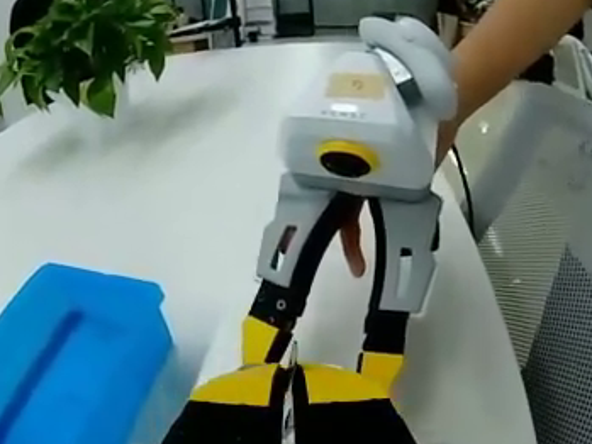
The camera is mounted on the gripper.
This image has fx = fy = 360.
Give the depth of point x=419, y=114 relative to the camera. (in meters) Digits only.
Answer:
0.150
Give the depth of point x=89, y=436 relative to the camera. (in meters) Digits only.
Answer:
0.137
Give the depth of point x=50, y=431 relative to the camera. (in meters) Digits only.
Answer:
0.167
